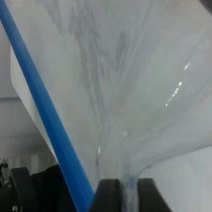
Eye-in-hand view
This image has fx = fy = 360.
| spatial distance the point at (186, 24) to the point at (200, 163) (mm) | 103 |
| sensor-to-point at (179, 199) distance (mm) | 265 |
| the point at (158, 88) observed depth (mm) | 298 |
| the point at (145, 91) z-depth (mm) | 310 |
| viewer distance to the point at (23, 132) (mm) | 1755 |
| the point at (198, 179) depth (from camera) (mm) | 244 |
